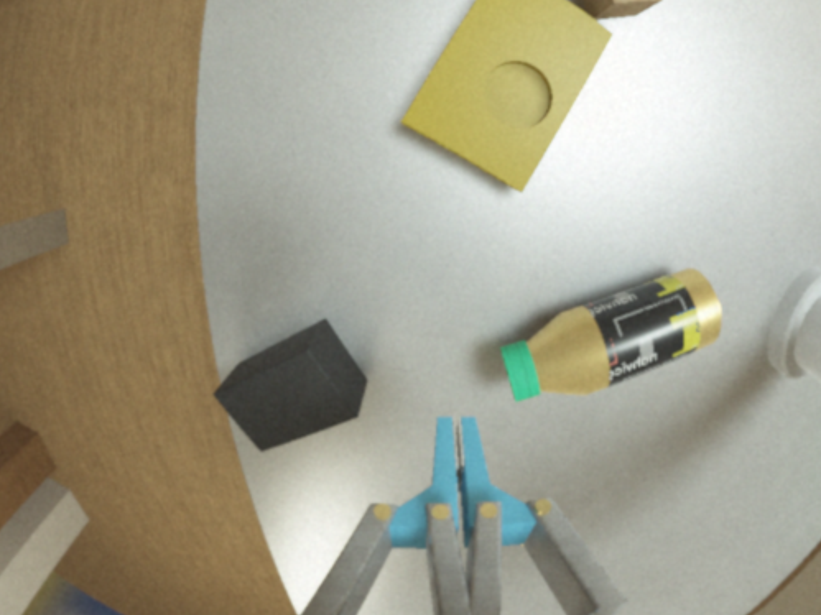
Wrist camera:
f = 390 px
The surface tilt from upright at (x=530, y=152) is 90 degrees.
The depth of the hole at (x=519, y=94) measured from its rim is 0.6 cm.
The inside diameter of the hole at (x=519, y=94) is 3.2 cm.
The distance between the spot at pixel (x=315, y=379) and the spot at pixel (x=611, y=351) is 14.2 cm.
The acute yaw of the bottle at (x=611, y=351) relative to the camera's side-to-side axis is 18 degrees.
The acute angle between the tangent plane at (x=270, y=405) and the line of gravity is 90 degrees.
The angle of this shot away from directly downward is 22 degrees.
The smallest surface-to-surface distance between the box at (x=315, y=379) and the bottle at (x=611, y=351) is 7.8 cm.
